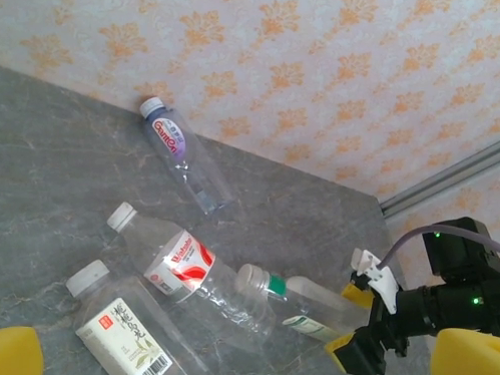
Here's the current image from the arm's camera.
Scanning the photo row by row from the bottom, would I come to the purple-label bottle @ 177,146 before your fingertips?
No.
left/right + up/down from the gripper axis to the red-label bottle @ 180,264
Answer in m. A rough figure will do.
To line the gripper up with the red-label bottle @ 180,264 in its own frame, it should move 0.06 m to the left and 0.17 m down.
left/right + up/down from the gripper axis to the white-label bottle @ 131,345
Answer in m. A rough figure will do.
Aligning the claw with the white-label bottle @ 131,345 in the gripper's own frame takes 0.09 m to the left and 0.20 m down.
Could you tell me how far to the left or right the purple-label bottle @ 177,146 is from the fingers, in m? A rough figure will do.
Roughly 0.08 m to the left for the purple-label bottle @ 177,146.
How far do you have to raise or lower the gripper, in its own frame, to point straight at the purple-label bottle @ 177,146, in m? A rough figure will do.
The up/down offset of the purple-label bottle @ 177,146 from the tool axis, in the gripper frame, is 0.09 m down.
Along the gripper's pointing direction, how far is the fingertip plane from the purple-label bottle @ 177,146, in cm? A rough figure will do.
About 43 cm, forward only.
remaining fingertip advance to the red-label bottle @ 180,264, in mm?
That'd be 280 mm.
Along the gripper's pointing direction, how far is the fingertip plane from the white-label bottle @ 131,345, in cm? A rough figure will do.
Looks like 20 cm.
